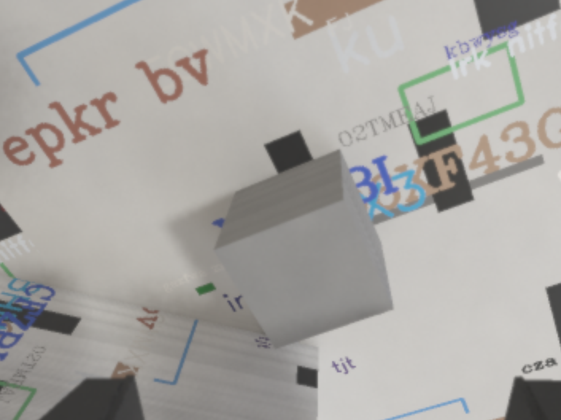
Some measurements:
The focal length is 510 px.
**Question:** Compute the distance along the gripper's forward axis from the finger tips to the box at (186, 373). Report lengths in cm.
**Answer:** ~4 centimeters.

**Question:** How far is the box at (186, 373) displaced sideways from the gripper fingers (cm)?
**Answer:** 4 centimeters left.

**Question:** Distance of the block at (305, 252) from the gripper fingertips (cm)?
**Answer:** ~3 centimeters.

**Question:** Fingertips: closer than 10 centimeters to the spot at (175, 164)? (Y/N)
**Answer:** Y.

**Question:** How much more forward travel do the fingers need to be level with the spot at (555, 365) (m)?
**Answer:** ~0.06 meters.

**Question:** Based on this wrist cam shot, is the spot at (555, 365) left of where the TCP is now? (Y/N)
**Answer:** N.

